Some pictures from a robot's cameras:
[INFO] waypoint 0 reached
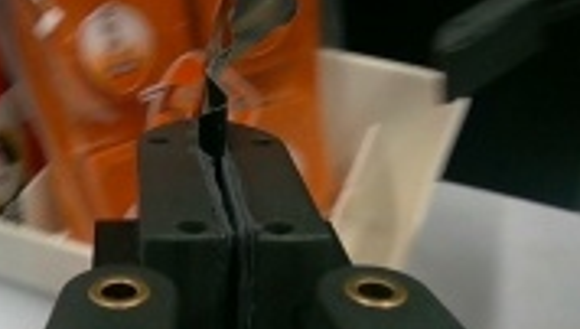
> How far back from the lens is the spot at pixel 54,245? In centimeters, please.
29.5
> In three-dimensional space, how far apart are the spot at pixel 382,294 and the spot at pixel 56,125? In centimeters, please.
23.5
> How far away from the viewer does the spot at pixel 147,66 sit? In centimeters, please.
29.7
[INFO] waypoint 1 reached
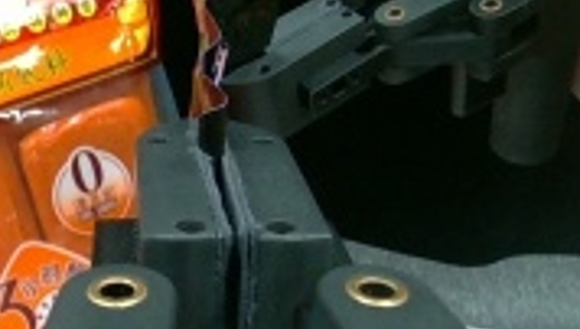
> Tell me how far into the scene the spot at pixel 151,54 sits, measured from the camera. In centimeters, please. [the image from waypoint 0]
29.7
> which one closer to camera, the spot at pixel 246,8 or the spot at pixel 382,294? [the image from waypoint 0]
spot at pixel 382,294
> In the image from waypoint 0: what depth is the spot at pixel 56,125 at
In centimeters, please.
28.8
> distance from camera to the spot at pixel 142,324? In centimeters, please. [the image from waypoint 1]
7.0
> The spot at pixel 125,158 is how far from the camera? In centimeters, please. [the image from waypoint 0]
30.1
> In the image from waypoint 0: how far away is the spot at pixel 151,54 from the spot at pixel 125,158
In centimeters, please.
4.6
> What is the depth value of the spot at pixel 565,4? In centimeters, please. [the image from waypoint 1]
19.6
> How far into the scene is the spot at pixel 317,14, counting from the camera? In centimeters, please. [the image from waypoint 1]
19.9
